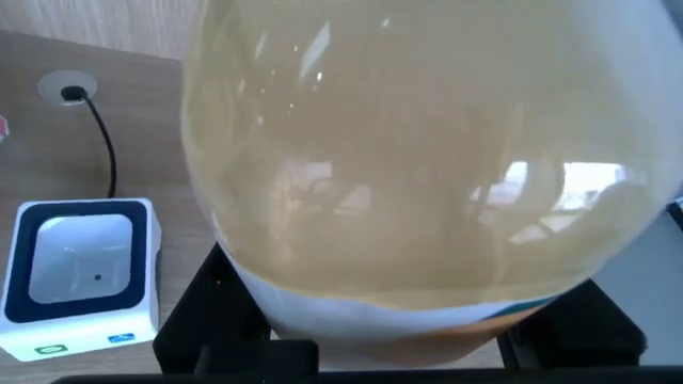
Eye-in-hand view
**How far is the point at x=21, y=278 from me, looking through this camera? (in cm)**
25

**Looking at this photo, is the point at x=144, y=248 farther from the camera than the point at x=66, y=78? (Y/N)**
N.

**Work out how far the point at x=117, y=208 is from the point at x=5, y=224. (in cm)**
11

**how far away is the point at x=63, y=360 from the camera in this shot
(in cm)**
28

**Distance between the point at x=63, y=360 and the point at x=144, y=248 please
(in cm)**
11

